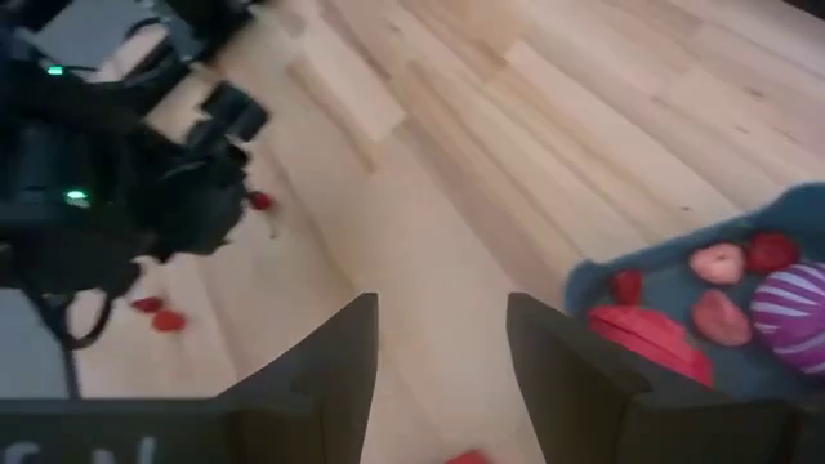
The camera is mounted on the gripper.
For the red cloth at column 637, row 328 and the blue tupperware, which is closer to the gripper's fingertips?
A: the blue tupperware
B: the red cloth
B

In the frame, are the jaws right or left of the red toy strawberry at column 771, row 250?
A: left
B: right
A

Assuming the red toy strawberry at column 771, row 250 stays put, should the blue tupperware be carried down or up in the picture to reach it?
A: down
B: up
B

